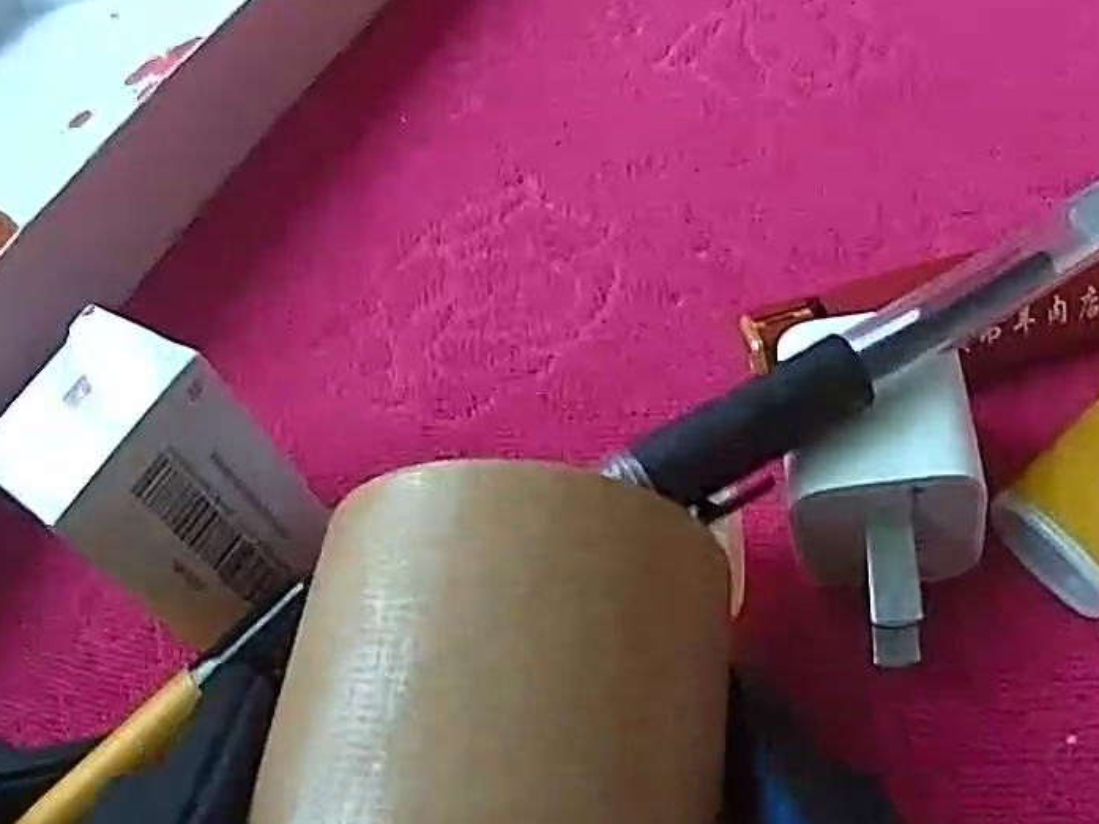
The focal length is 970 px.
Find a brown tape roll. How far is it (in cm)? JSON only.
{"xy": [494, 755], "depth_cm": 8.6}
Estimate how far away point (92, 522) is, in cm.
12.4
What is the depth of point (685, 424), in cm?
11.4
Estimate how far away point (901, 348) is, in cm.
11.1
